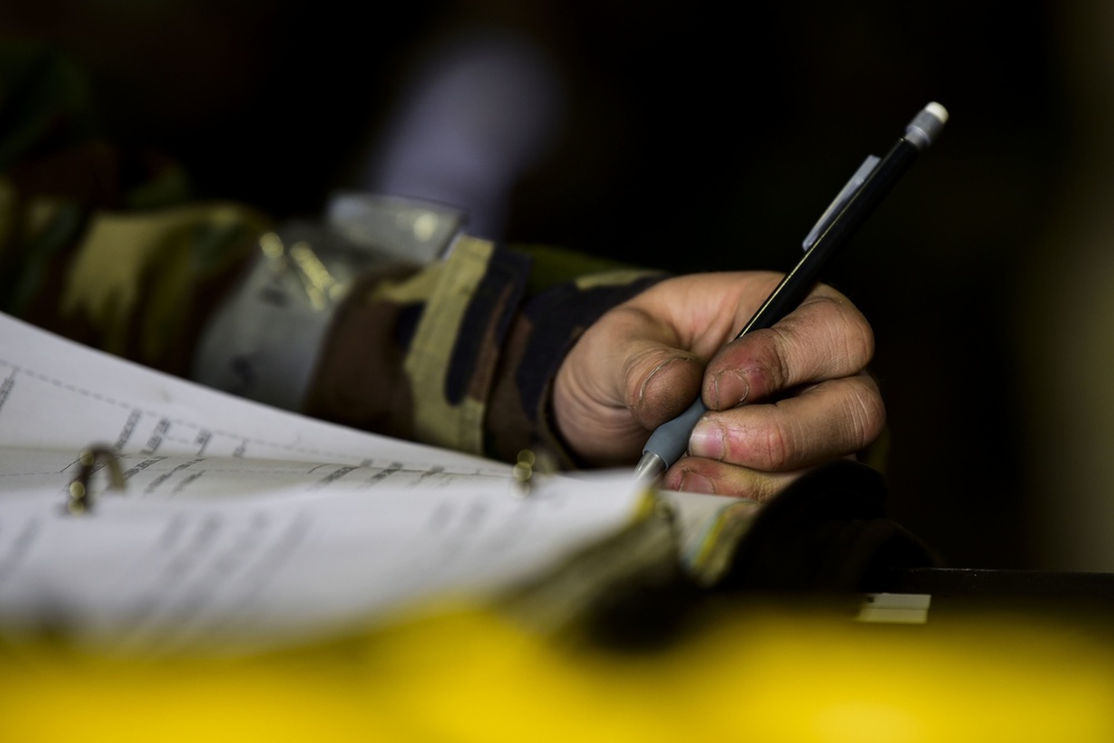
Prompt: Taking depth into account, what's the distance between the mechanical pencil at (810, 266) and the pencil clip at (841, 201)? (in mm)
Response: 23mm

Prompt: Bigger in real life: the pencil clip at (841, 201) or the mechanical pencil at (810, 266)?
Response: The mechanical pencil

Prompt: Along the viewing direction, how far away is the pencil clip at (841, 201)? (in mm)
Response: 410mm

